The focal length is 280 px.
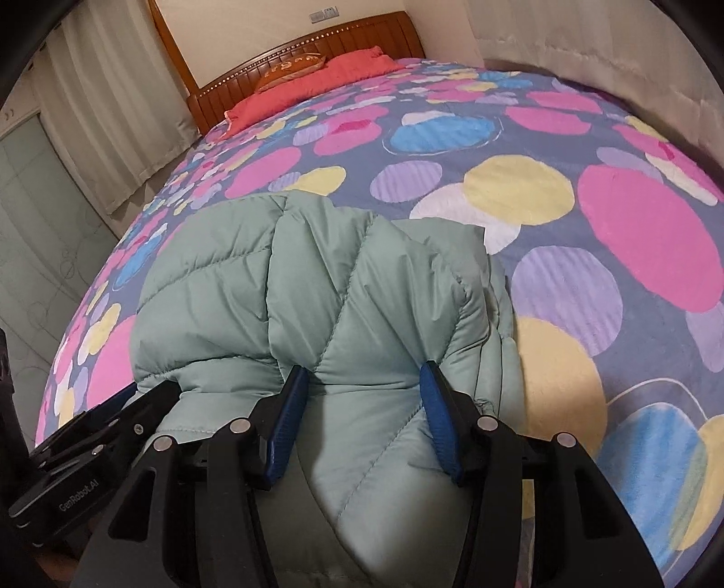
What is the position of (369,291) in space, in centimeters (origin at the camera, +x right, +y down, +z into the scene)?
(0.1, -0.5, 11.1)

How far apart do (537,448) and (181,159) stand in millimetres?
2244

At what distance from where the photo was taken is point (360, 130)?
1.291ft

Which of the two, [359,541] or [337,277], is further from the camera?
[337,277]

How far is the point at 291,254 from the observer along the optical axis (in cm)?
11.5

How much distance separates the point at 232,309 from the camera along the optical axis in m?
0.111

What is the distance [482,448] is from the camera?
0.066 m

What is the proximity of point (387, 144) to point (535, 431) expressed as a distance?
35.4cm

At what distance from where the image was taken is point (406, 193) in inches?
9.34

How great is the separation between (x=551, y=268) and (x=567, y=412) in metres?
0.089

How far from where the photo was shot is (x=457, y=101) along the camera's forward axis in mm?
383

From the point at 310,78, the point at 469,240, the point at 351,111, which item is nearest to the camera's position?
the point at 469,240

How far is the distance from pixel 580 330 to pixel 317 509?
15.0cm

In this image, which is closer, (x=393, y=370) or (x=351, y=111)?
(x=393, y=370)

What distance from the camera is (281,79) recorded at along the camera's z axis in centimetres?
94.8

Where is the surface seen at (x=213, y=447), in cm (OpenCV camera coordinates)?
(-4.2, 3.9, 6.0)

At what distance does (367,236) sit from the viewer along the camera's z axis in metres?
0.120

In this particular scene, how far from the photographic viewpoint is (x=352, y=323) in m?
0.112

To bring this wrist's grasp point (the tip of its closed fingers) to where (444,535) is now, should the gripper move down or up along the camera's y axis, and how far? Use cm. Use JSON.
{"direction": "down", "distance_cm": 3.4}

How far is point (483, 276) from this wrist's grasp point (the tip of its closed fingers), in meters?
0.076

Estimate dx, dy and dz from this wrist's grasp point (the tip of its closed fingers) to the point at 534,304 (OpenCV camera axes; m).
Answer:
(0.094, -0.036, 0.009)

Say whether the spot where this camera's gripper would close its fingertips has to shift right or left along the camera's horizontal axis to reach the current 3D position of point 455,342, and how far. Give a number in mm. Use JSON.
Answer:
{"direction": "right", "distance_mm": 36}

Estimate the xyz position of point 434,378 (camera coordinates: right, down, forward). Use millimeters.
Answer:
(25, 28, 100)

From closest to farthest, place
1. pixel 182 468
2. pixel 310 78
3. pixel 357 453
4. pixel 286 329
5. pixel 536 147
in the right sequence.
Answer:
pixel 182 468 < pixel 357 453 < pixel 286 329 < pixel 536 147 < pixel 310 78

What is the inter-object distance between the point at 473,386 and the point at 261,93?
150.2 centimetres

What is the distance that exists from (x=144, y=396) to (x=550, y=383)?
20.0 centimetres
